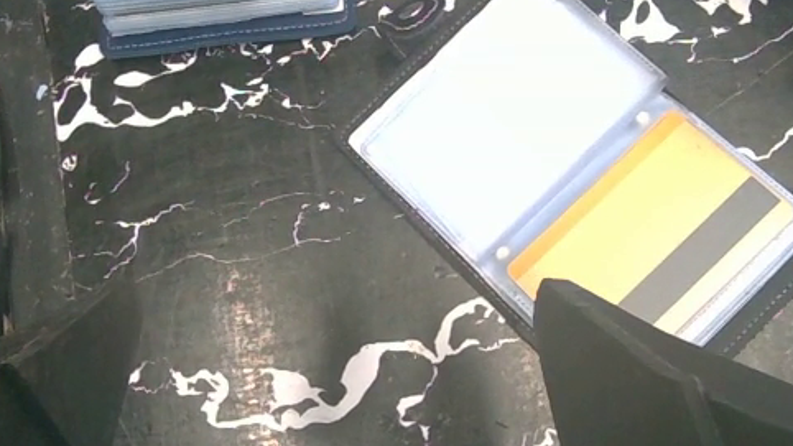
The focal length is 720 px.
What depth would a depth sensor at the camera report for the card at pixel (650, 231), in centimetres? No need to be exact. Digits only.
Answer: 25
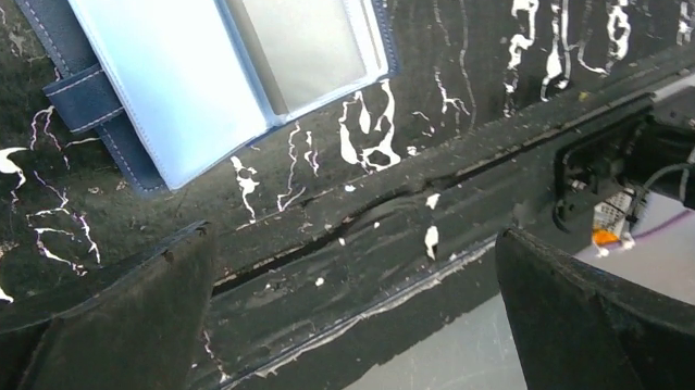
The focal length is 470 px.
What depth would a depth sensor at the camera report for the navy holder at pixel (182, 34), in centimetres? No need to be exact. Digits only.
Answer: 20
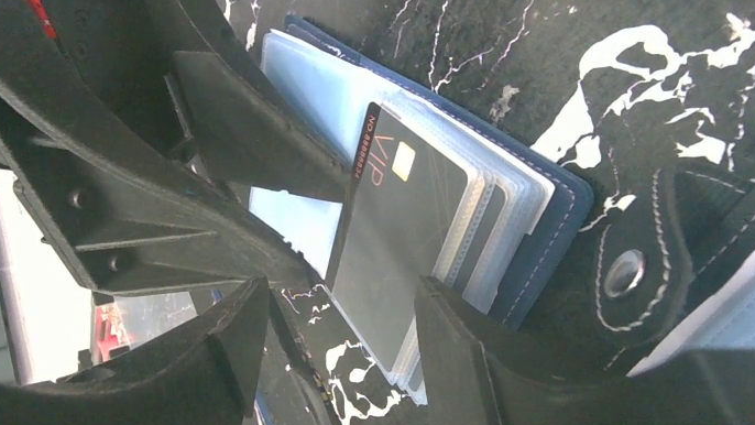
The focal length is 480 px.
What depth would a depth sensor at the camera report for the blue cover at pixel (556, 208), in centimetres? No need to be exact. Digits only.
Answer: 13
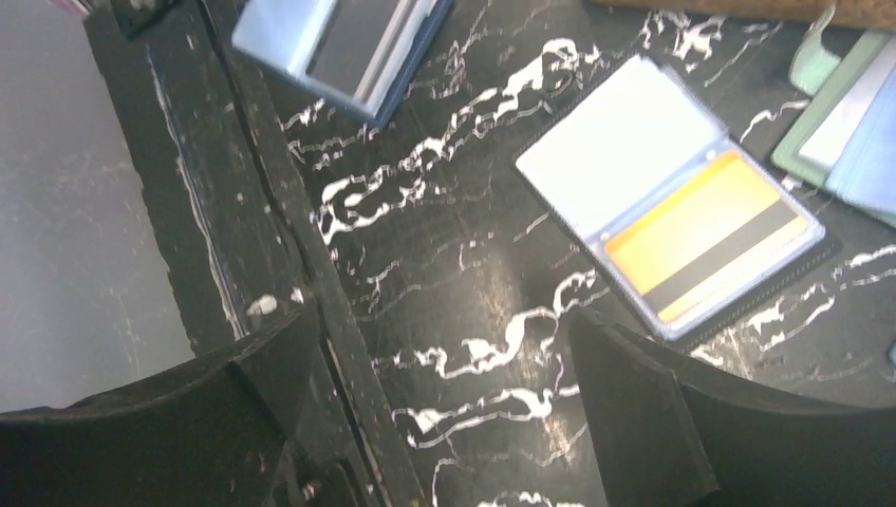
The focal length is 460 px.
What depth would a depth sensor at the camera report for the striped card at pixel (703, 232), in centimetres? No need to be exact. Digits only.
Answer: 25
